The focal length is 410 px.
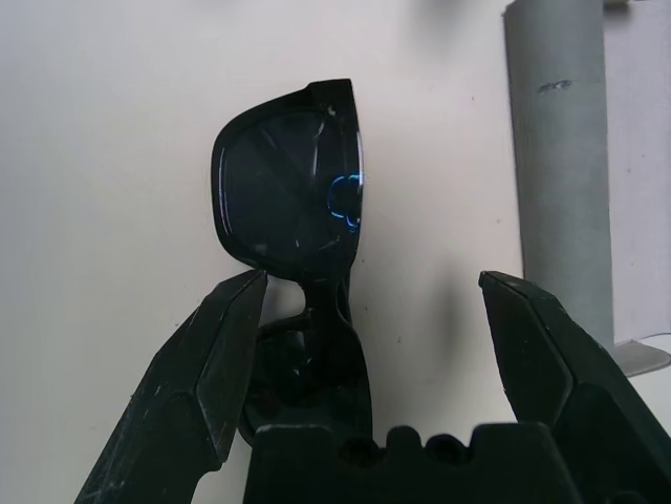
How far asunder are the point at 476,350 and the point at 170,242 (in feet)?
0.436

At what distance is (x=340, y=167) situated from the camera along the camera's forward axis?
0.133m

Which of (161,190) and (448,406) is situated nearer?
(161,190)

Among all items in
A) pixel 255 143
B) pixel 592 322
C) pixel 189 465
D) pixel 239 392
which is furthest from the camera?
pixel 592 322

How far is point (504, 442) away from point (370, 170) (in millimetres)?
113

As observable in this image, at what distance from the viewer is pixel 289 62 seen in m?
0.143

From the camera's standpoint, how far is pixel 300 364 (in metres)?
0.142

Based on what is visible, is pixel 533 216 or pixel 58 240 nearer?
pixel 58 240

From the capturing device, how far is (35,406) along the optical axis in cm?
14.3

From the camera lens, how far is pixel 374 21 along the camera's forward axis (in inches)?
5.79

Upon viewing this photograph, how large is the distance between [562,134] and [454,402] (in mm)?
118

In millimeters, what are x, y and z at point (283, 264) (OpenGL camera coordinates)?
(-15, -4, -135)

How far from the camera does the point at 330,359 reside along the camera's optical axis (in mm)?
141

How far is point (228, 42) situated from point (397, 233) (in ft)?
0.299

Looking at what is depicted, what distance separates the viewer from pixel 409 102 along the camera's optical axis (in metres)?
0.155

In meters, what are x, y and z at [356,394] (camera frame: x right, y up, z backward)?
(0.009, -0.049, -0.142)

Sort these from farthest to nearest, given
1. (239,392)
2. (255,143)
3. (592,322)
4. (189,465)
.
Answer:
(592,322) → (255,143) → (239,392) → (189,465)

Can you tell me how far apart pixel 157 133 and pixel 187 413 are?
0.098m

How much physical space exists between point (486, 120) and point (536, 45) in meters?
0.031

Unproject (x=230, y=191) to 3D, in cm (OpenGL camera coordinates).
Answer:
(-3.3, 2.0, -13.7)

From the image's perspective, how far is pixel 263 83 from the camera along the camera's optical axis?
14.2cm

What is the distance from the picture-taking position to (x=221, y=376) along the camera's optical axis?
0.288 ft
